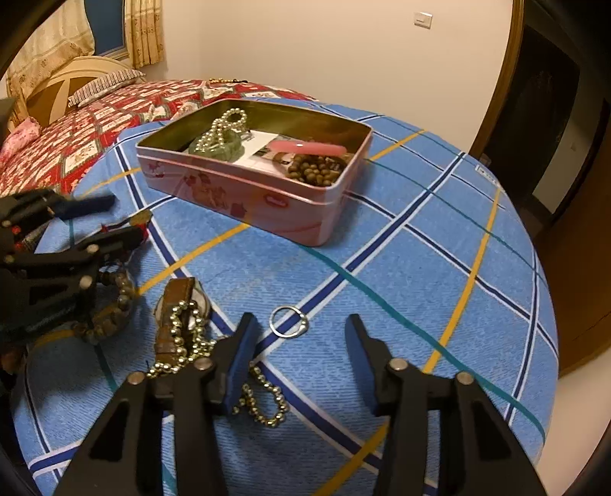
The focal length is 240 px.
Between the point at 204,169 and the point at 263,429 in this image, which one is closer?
the point at 263,429

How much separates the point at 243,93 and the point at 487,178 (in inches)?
20.08

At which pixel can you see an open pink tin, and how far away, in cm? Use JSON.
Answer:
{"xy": [244, 198], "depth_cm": 15.2}

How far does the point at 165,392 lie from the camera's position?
0.211 feet

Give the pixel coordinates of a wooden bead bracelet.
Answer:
[114, 309]

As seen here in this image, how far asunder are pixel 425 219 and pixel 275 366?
0.570 ft

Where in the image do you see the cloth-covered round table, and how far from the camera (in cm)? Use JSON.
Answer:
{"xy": [420, 267], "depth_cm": 15.4}

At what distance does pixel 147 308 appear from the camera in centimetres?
12.1

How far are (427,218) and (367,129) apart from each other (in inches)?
4.37

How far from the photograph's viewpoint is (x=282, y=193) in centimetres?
13.6

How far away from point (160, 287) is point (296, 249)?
9.5 cm

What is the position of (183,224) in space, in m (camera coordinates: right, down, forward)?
(-0.089, -0.028, 0.165)

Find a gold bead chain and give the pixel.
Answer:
(198, 343)

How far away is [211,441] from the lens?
0.151ft

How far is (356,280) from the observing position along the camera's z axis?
14.5cm

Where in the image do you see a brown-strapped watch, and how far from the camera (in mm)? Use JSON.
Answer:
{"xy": [180, 305], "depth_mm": 109}

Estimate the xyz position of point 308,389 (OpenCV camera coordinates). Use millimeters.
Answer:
(5, 64, 104)

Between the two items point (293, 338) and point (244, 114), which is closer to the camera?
point (293, 338)

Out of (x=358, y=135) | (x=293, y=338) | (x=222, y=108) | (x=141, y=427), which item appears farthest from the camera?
(x=222, y=108)

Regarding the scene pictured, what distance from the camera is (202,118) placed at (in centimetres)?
23.0

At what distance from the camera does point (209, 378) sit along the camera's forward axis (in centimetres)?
7.0

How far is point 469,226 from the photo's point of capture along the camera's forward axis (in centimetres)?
18.7

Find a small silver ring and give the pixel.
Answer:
[288, 322]
